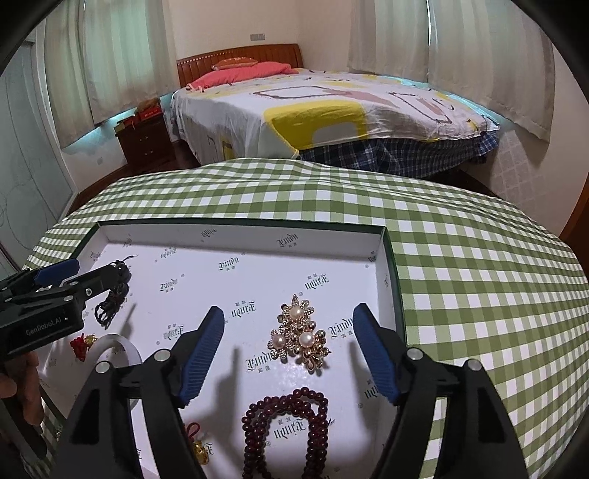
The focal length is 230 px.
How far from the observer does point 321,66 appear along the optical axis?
1.76m

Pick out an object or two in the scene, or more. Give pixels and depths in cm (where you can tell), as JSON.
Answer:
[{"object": "gourd pendant", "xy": [113, 294], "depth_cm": 16.6}, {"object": "dark red bead bracelet", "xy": [287, 423]}]

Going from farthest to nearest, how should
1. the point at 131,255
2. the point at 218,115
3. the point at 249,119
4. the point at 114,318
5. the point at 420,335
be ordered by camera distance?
the point at 218,115 > the point at 249,119 > the point at 131,255 > the point at 114,318 > the point at 420,335

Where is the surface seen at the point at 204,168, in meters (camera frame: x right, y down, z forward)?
(-0.137, -0.141, 0.340)

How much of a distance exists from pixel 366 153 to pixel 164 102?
212.2 centimetres

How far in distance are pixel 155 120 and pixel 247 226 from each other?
198.2cm

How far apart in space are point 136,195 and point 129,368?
1.086 feet

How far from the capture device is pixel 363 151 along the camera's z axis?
1.410ft

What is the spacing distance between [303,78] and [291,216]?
1.13m

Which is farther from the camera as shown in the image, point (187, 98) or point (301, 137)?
point (187, 98)

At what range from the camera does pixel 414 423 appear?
0.136ft

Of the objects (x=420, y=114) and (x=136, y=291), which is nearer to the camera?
(x=136, y=291)

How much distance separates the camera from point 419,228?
0.20 meters

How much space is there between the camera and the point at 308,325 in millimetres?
130

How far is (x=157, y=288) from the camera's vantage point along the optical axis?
18.0 cm

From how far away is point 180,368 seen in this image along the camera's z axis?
6.8cm

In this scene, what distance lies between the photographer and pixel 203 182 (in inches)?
11.77

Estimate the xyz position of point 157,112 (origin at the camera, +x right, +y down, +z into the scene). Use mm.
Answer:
(-1110, -1195, 1415)
